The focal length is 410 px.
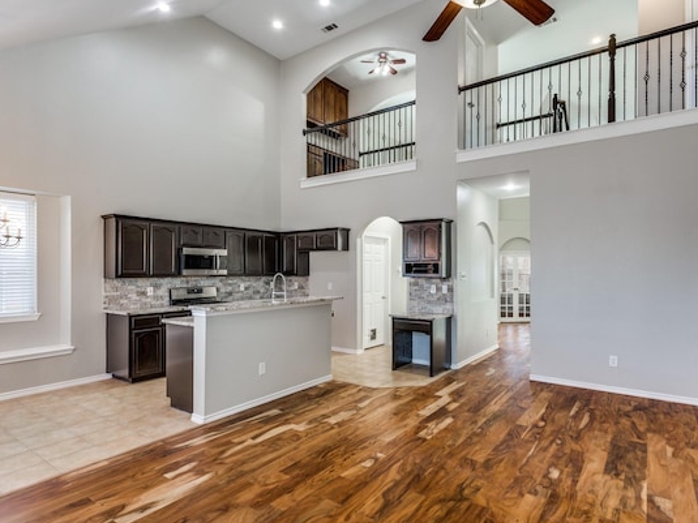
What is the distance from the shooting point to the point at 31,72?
4.94 meters

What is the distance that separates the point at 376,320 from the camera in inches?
301

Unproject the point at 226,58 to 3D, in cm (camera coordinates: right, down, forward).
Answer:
(-212, -354, 715)

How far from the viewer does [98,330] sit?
215 inches

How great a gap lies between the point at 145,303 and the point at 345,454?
13.4 ft

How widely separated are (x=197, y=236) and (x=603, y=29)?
8351 millimetres

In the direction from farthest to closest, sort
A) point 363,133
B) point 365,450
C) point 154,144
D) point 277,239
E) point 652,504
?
1. point 363,133
2. point 277,239
3. point 154,144
4. point 365,450
5. point 652,504

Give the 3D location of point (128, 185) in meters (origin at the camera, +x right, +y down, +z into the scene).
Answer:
(-3.11, -1.07, 5.83)

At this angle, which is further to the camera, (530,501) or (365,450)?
(365,450)

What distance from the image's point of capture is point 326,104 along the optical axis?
9221 millimetres

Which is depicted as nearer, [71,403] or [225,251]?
[71,403]

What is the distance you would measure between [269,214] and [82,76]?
11.5ft

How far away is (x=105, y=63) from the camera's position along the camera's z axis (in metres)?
5.60

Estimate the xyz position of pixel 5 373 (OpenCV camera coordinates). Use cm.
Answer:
(-387, 127, 466)

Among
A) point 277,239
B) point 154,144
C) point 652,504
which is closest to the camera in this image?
point 652,504

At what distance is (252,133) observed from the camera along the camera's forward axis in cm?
762

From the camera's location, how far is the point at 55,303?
17.1 ft

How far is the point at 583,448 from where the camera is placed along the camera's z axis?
3.27 m

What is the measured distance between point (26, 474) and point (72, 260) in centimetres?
302

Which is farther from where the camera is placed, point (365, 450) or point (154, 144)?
point (154, 144)

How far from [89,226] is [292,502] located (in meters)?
4.62

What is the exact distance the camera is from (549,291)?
5125mm

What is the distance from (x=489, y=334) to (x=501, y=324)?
373 centimetres
